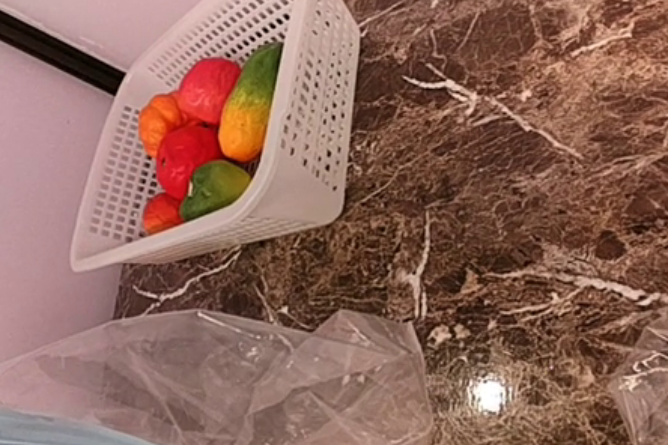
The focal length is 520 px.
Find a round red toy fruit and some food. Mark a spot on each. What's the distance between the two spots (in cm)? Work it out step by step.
Round red toy fruit: at (190, 146), depth ≈ 47.2 cm
Food: at (247, 110), depth ≈ 43.5 cm
Offset in the image plane ≈ 6.6 cm
Depth offset = 47.2 - 43.5 = 3.7 cm
Distance = √(offset in the image plane² + depth offset²) = √(6.6² + 3.7²) = 7.6 cm
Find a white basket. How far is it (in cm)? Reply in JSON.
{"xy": [264, 5], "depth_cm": 44.8}
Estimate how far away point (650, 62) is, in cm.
25.2
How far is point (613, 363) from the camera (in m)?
0.222
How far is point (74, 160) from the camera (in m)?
0.688
